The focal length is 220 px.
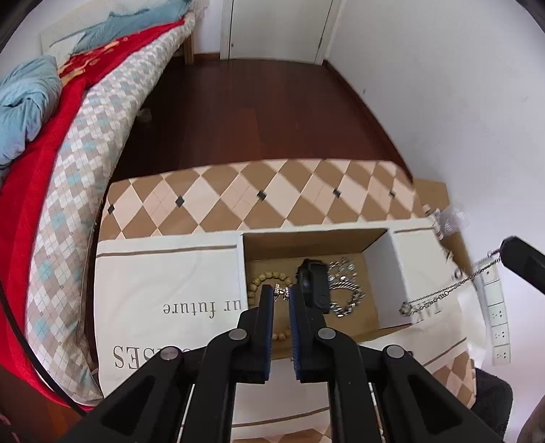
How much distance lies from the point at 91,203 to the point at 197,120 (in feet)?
3.011

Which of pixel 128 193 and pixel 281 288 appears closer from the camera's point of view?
pixel 281 288

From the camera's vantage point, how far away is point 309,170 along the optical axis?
14.25 inches

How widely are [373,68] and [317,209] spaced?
138.1 centimetres

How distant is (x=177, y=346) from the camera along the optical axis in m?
0.212

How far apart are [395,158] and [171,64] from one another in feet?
6.216

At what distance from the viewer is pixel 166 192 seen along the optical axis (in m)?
0.307

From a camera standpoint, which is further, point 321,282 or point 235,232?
point 235,232

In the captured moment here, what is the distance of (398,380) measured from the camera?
0.048 meters

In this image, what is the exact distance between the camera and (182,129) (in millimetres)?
1019

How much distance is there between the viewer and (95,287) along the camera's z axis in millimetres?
224

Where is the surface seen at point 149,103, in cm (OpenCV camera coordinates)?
(-78.9, -76.3, 112.5)

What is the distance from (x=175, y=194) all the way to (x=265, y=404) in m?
0.306

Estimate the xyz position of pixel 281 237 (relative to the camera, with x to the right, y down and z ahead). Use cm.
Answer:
(1.0, 1.7, 23.2)

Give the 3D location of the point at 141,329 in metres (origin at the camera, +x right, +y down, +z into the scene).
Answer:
(-0.161, 0.128, 0.213)

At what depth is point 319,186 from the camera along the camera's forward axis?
34.9 centimetres

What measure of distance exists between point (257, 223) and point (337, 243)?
0.110m

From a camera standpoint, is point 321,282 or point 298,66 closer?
point 321,282

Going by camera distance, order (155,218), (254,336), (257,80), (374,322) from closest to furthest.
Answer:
(254,336)
(374,322)
(155,218)
(257,80)

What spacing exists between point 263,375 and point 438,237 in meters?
0.867

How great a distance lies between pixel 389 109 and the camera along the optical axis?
105.2cm

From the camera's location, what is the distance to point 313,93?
1361 mm

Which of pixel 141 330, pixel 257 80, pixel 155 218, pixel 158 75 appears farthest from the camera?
pixel 257 80
